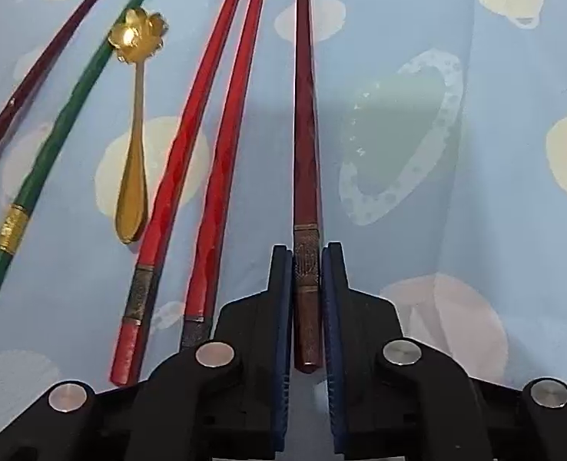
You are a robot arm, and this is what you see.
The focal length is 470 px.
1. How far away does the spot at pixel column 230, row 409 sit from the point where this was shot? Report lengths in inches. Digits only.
3.0
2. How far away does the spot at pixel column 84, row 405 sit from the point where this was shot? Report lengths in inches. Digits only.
2.8
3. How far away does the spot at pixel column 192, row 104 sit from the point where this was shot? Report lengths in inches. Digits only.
7.0
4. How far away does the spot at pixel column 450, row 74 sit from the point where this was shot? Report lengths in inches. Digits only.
6.3
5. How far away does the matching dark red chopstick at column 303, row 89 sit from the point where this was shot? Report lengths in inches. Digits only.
6.7
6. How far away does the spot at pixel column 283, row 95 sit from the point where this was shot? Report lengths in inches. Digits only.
6.8
